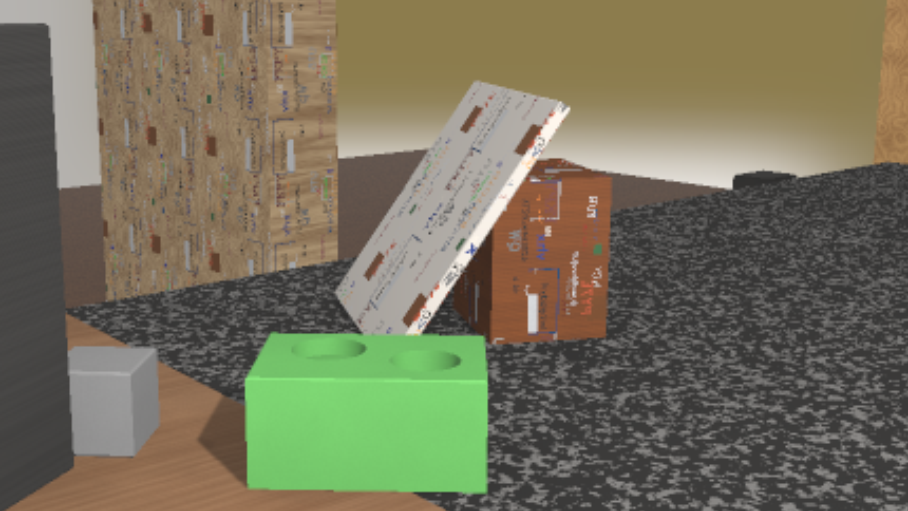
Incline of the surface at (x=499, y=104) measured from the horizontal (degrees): 56 degrees
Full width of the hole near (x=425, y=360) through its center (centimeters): 1.9 centimetres
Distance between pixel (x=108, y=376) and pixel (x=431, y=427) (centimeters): 9.2 centimetres
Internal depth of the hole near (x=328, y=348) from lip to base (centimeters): 0.5 centimetres
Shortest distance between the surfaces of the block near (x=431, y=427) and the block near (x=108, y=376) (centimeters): 3.4 centimetres
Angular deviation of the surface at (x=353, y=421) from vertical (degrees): 0 degrees
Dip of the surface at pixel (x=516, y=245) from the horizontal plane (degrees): 90 degrees
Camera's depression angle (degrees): 12 degrees
